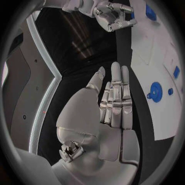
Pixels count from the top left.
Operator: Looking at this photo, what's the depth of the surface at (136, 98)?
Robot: Roughly 0.283 meters.
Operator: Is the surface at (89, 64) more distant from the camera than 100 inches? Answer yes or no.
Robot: No.
